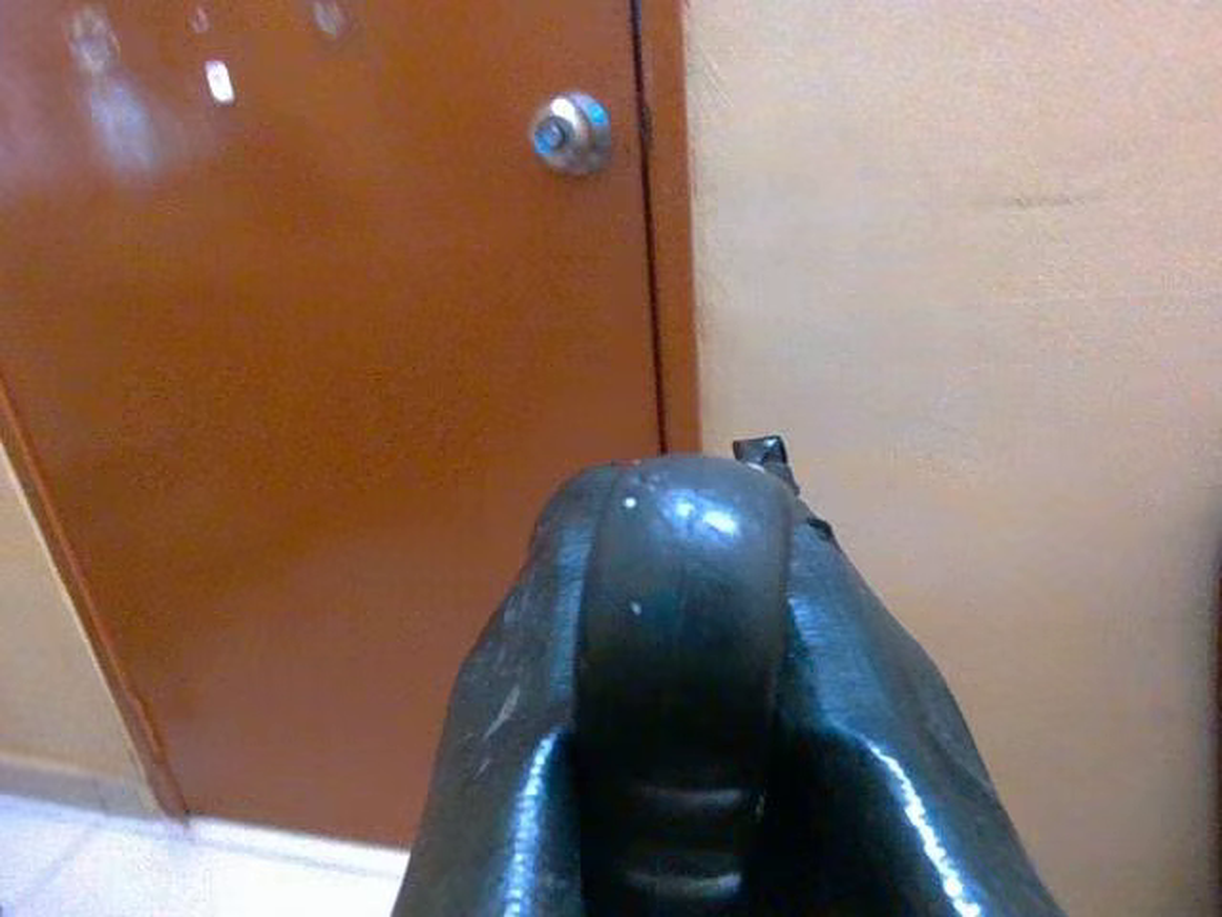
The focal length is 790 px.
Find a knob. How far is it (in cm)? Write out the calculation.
Location: (569, 132)
Endpoints: (529, 133), (610, 133)
Size in the image = 610 - 529 = 81 px
Real size ≈ 6.2 cm
Depth = focal length * real size / size in the image = 790 * 6.2 / 81 = 60.5 cm
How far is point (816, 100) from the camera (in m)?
0.567
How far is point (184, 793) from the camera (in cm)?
106.9
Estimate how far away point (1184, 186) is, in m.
0.526
